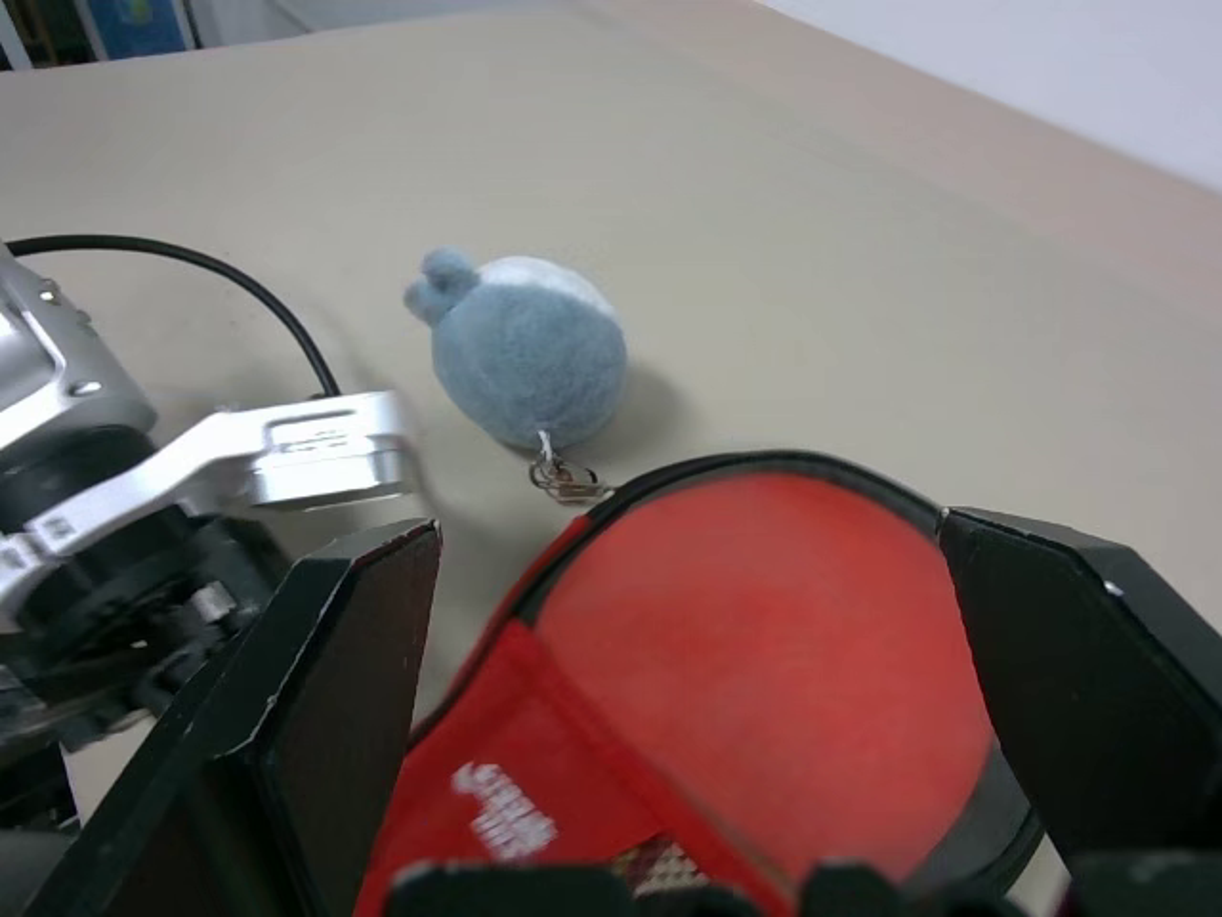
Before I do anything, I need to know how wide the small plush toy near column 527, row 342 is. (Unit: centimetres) 7.3 cm.
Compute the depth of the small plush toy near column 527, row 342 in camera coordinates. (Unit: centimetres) 27.3 cm.
